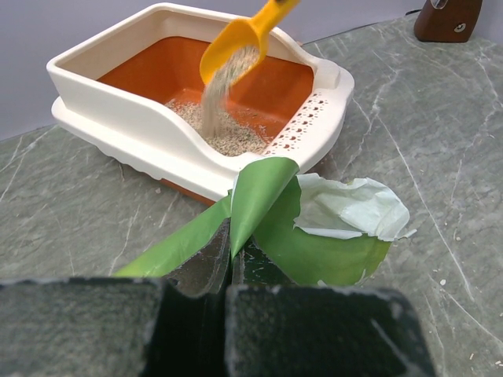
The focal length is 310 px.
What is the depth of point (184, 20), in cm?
50.8
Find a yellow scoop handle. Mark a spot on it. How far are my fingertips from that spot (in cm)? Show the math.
Where the fingertips would meet: at (238, 227), depth ≈ 14.9 cm
Yellow scoop handle: at (244, 31), depth ≈ 36.7 cm
Ahead = object depth - fingertip depth = 36.7 - 14.9 = 21.8 cm
Right of the fingertips ≈ -0.2 cm
Down from the fingertips ≈ -20.8 cm
Distance = √(ahead² + right² + down²) = √(21.8² + (-0.2)² + (-20.8)²) = 30.1 cm
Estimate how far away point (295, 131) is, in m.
0.37
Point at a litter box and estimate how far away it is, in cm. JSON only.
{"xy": [115, 80], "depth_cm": 49.0}
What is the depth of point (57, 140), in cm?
57.3
